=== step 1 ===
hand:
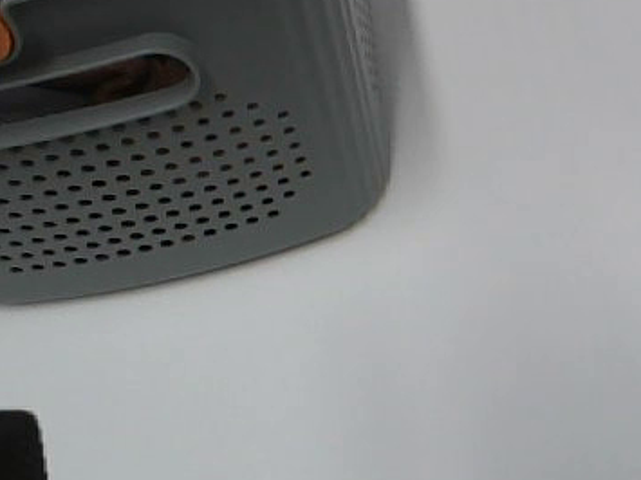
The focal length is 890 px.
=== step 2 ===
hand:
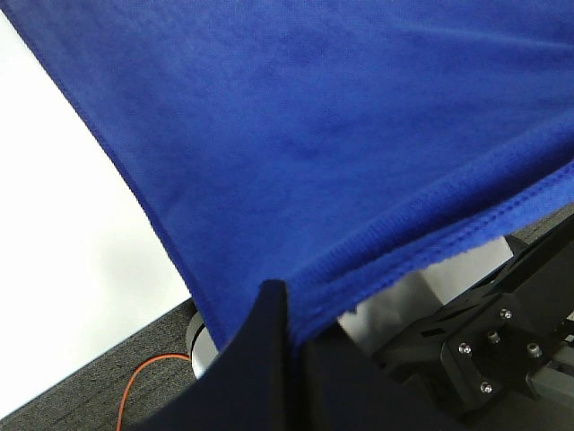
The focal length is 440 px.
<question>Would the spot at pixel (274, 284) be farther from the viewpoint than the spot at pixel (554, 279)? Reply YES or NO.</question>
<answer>NO</answer>
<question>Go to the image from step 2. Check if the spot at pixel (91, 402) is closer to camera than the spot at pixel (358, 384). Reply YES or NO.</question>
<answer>NO</answer>
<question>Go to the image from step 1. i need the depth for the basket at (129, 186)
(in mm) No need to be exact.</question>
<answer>382</answer>
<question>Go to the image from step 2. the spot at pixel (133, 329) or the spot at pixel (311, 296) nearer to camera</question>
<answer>spot at pixel (311, 296)</answer>
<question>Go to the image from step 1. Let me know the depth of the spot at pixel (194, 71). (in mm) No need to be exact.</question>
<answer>332</answer>
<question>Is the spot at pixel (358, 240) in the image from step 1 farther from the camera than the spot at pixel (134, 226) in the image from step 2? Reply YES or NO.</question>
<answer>YES</answer>
